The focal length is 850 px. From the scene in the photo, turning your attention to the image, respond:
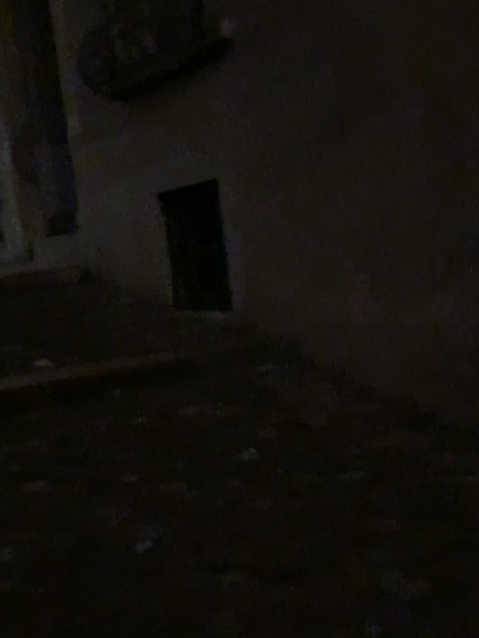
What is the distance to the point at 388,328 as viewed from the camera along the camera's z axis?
3.61 m

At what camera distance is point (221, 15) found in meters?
4.40

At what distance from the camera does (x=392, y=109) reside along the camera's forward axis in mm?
3398

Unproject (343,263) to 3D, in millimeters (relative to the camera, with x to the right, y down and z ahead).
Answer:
(461, -245, 3818)

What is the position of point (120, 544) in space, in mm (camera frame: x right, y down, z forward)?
(-363, 687, 2550)

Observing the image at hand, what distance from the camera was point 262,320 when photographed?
4523 mm

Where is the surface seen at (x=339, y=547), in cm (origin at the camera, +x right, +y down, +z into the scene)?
(31, 70, 259)

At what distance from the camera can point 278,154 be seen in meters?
4.14

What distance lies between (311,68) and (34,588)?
2563 mm

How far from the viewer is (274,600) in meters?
2.30

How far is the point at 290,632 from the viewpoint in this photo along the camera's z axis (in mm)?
2151

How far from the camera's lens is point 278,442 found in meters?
3.33

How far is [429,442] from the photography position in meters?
3.30
